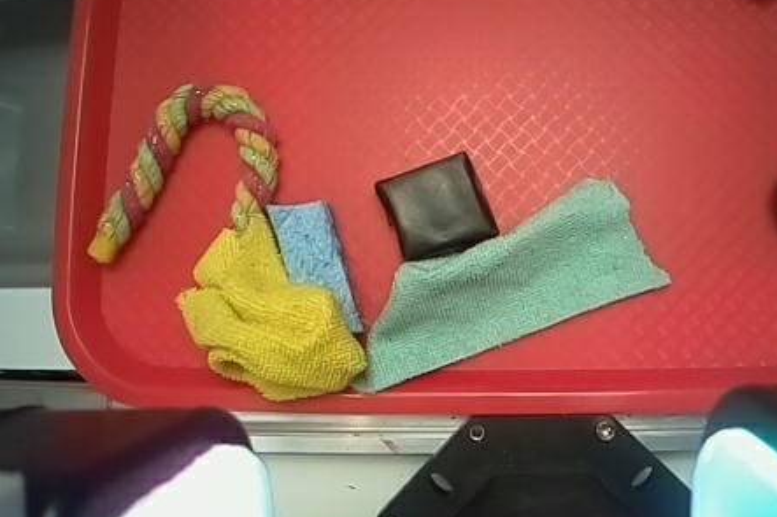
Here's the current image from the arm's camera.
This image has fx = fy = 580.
Suppose the photo fades out column by column, beginning on the left. Is the yellow cloth seen at (270,318) gone before the middle of the picture? yes
In photo terms, if a rope tied to the mint cloth seen at (516,284) is pulled leftwards, does the mint cloth seen at (516,284) move toward the centre or away from the centre? toward the centre
